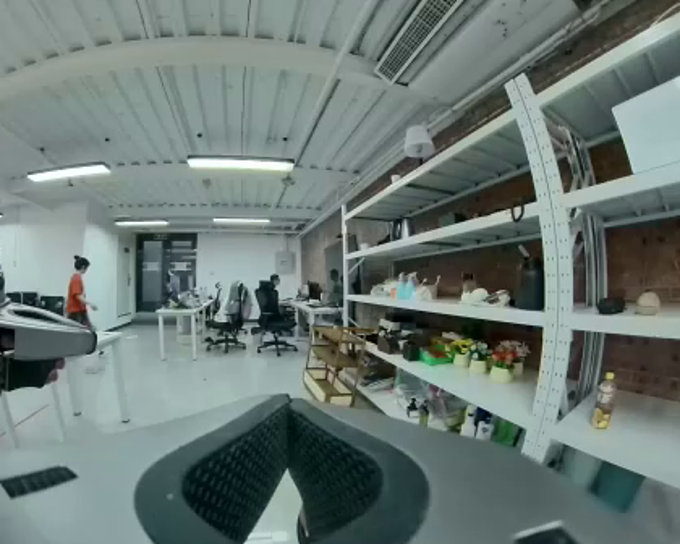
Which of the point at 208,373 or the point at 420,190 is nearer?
the point at 420,190

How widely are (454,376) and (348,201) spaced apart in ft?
10.757

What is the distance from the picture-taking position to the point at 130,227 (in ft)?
15.633

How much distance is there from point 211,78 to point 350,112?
1365mm

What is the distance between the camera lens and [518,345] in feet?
4.165

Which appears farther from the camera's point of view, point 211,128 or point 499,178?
point 211,128

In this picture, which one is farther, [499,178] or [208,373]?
[208,373]

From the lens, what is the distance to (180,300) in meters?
3.258

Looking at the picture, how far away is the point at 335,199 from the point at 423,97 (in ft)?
9.017

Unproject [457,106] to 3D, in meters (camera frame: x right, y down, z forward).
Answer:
(0.960, -1.286, 1.694)

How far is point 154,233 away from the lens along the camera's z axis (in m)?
5.153

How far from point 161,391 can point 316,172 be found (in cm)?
351.0

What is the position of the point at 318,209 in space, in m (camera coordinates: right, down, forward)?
(-0.469, -1.401, 5.431)

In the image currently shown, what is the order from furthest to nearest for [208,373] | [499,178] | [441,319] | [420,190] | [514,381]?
1. [208,373]
2. [441,319]
3. [420,190]
4. [499,178]
5. [514,381]

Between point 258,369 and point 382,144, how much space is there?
3282 millimetres

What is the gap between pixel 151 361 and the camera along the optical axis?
2.713 meters

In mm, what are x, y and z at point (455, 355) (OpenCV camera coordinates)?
(768, 535, 1536)

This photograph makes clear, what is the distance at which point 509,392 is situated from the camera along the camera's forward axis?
3.520 feet

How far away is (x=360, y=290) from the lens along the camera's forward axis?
2.725 meters

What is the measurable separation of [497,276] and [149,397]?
3190mm

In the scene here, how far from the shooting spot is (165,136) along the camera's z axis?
214.5 cm

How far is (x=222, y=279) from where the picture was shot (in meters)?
5.449

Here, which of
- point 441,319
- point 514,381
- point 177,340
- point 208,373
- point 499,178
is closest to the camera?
point 514,381
